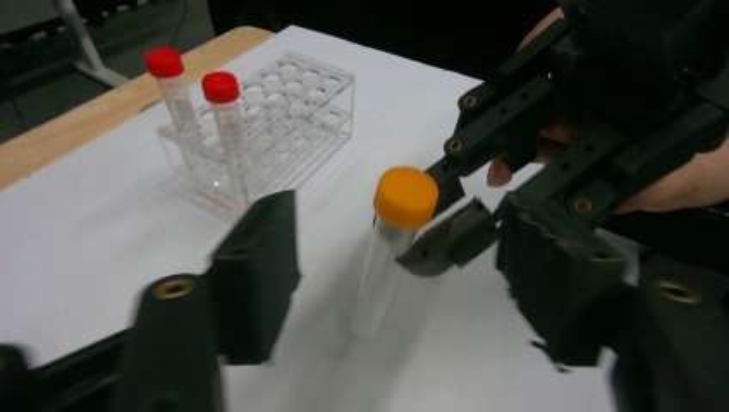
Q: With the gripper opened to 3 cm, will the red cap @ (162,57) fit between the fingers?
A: Yes
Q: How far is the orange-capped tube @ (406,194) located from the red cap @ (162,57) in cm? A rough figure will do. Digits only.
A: 20
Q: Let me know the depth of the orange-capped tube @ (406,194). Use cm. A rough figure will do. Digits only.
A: 13
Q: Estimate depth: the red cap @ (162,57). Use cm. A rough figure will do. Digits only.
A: 23
